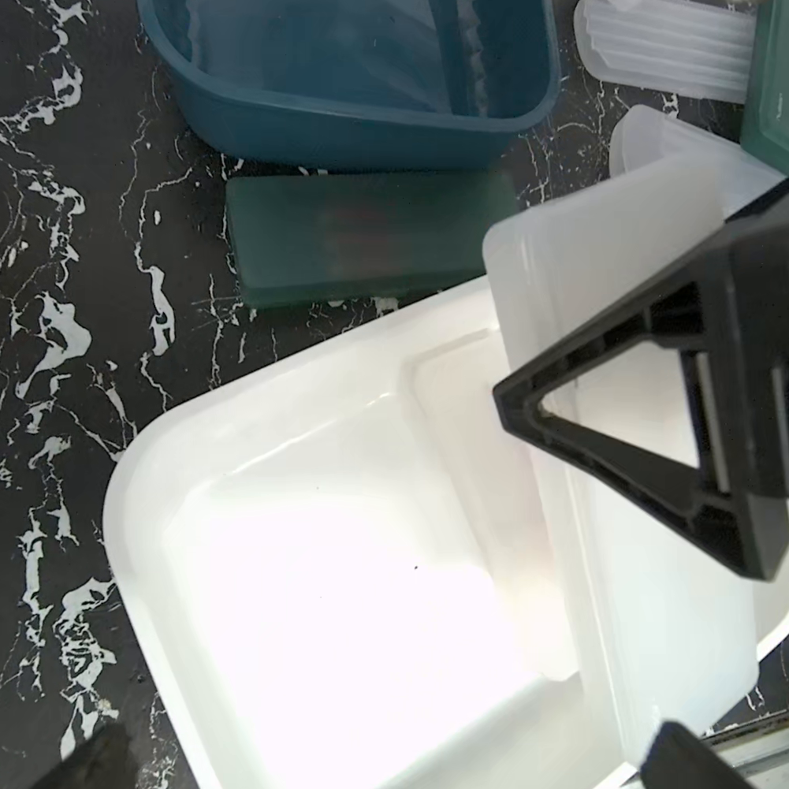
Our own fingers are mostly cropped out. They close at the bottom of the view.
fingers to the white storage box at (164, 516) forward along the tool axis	177 millimetres
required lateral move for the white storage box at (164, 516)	Left
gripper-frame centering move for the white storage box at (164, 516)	Left: 124 millimetres, down: 69 millimetres
